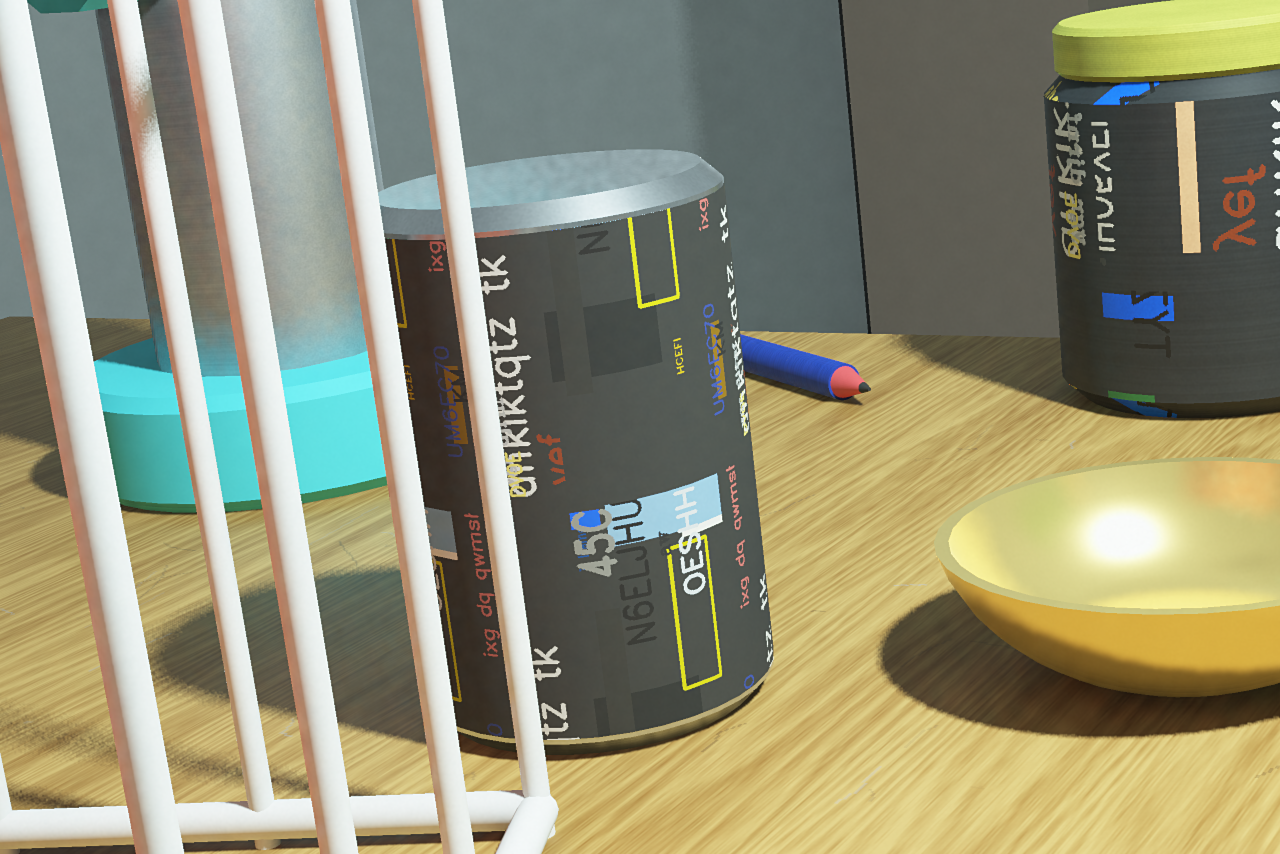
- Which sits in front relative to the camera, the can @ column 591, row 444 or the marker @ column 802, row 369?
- The can.
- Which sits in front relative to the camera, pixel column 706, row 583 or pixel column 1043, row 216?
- Pixel column 706, row 583.
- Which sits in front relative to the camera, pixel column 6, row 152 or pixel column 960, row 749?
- Pixel column 6, row 152.
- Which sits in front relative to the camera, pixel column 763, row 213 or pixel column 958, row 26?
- Pixel column 958, row 26.
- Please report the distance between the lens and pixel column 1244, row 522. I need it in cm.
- Roughly 46.4 centimeters.
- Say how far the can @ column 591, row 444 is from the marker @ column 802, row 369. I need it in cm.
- Roughly 28.2 centimeters.
